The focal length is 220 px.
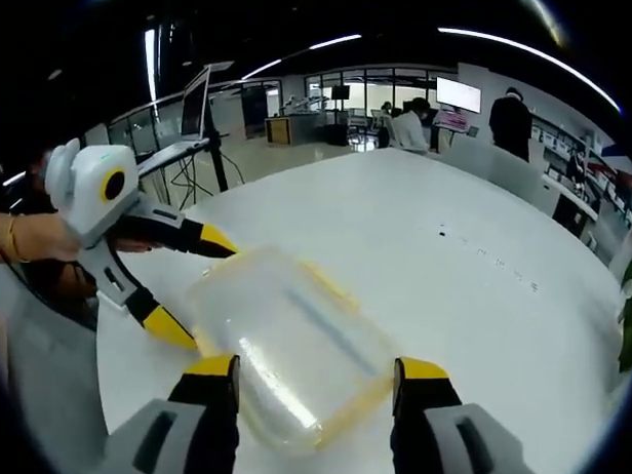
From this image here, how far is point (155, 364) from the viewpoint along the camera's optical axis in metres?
0.160

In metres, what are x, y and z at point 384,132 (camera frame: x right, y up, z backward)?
(1.290, 2.012, -3.638)

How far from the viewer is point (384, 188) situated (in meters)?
0.519

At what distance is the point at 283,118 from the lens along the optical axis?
13.348 feet

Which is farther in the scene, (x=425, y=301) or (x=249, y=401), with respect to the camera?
(x=425, y=301)

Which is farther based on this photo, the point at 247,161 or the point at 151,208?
the point at 247,161

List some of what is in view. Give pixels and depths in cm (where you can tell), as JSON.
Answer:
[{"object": "container", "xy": [292, 337], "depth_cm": 18.3}, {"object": "monitor", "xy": [458, 93]}]

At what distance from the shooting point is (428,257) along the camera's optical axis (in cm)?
29.8

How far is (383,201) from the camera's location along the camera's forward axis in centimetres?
45.2

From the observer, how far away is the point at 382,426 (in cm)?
12.1

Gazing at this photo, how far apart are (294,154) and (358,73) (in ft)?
10.150

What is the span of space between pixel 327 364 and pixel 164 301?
0.240 m

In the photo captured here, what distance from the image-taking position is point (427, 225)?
0.373 meters

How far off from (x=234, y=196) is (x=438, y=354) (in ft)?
1.738

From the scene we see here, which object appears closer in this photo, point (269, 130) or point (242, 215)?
point (242, 215)

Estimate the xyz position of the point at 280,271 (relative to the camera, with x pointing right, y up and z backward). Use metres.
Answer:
(-0.041, -0.040, -0.248)

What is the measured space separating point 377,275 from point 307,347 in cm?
14.0

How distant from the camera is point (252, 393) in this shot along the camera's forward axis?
137mm
